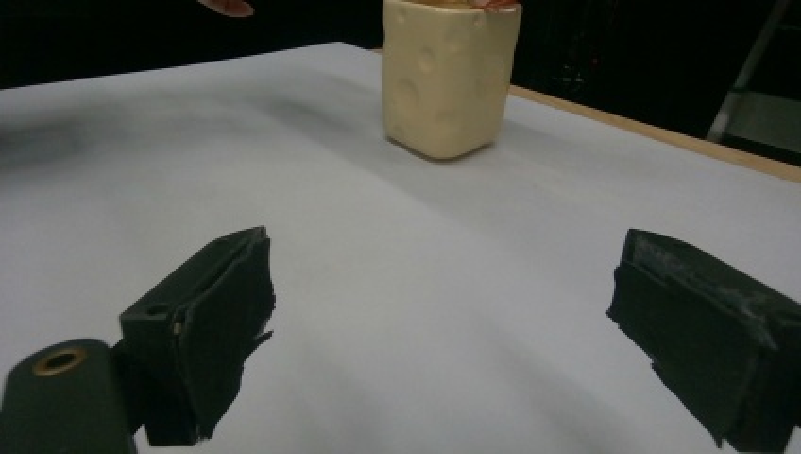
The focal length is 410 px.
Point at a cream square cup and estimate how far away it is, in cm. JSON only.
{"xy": [448, 42], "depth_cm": 27.4}
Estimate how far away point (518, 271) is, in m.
0.226
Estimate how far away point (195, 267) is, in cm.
7.6
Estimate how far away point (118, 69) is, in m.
0.560
